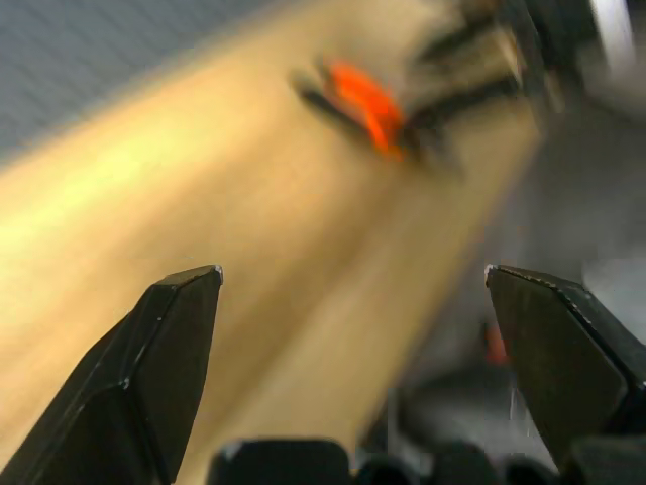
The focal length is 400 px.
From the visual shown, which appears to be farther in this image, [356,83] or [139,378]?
[356,83]

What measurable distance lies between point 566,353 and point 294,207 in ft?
0.748

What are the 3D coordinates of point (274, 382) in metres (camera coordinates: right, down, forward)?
(-0.028, 0.079, 0.225)

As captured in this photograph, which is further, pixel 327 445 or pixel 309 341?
pixel 309 341

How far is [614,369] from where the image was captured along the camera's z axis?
2.43 inches

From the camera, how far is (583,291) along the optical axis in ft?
0.255

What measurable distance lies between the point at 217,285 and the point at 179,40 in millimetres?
296

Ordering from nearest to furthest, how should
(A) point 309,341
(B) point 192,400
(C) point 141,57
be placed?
1. (B) point 192,400
2. (A) point 309,341
3. (C) point 141,57

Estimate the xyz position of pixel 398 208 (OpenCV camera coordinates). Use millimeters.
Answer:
(55, -26, 294)

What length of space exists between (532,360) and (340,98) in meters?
0.304

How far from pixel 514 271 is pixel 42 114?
305 mm

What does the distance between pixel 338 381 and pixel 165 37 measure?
28.7cm

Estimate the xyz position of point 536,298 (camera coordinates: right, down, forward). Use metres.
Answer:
(0.045, 0.011, 0.083)

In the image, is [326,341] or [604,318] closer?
[604,318]

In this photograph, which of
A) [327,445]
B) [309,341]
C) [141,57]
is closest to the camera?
[327,445]

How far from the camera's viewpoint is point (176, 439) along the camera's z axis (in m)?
0.072

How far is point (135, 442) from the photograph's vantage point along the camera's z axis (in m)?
0.064

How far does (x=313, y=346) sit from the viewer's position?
237mm

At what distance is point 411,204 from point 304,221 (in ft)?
0.266

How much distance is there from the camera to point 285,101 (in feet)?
1.125

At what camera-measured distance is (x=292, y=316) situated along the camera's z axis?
24.5 cm

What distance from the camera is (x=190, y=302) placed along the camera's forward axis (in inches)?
3.20

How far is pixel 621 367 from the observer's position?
61 mm
